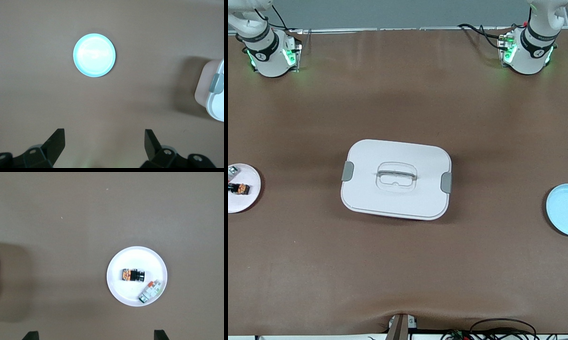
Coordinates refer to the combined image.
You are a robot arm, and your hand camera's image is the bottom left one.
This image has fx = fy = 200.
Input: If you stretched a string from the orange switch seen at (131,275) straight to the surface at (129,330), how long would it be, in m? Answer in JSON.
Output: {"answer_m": 0.181}
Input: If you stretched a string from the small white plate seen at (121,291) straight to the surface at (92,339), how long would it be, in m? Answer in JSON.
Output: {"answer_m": 0.185}
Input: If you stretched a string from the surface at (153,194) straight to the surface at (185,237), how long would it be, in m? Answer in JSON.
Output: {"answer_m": 0.163}
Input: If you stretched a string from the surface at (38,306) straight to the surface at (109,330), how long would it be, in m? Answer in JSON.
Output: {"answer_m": 0.244}
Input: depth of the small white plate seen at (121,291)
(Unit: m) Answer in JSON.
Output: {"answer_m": 0.612}
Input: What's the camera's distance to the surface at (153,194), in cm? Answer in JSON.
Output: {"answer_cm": 60.5}
